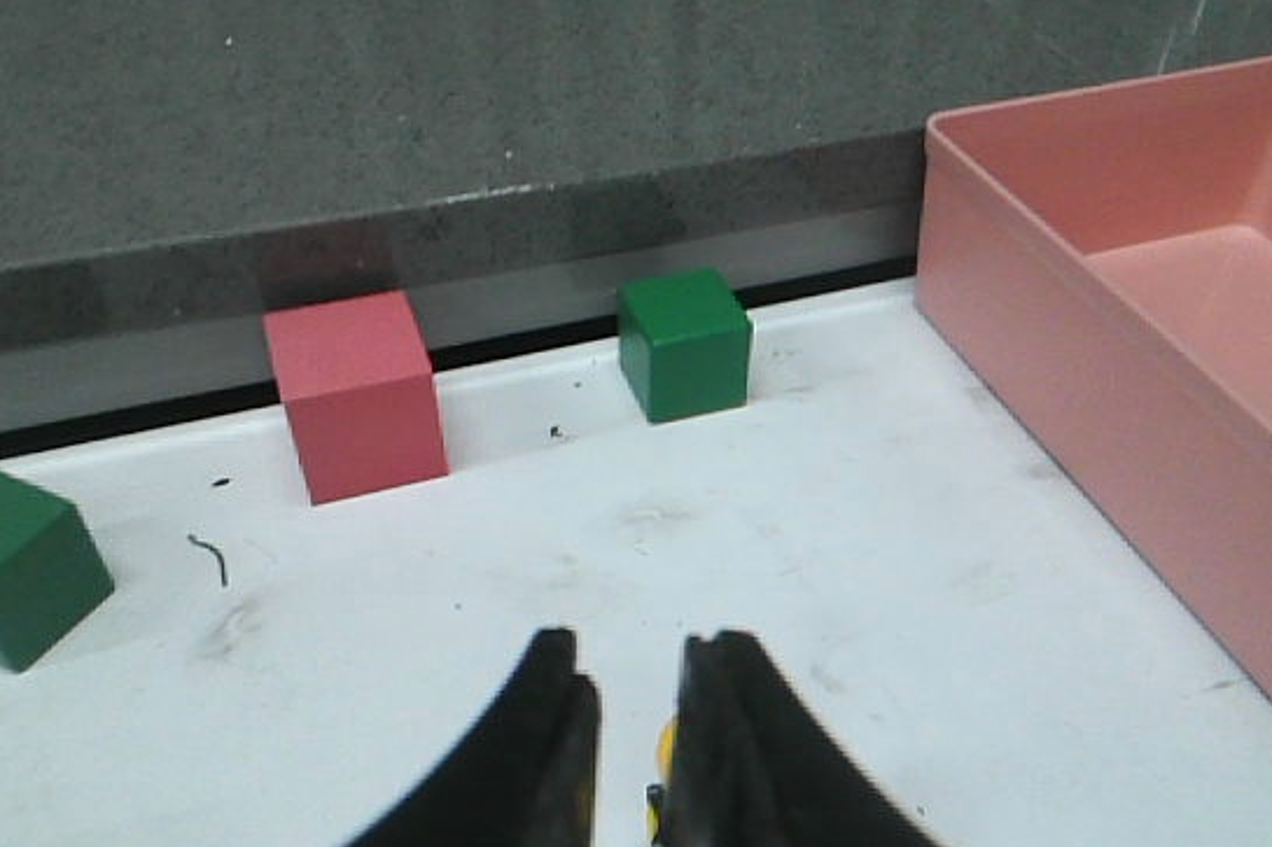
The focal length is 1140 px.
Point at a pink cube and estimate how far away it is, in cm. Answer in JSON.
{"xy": [351, 360], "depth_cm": 46.7}
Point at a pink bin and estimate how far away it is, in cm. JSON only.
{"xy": [1158, 257], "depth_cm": 63.2}
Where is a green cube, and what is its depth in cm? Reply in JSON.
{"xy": [8, 572], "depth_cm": 40.3}
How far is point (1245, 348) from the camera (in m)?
0.572
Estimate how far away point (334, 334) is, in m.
0.479
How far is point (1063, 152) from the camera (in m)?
0.569
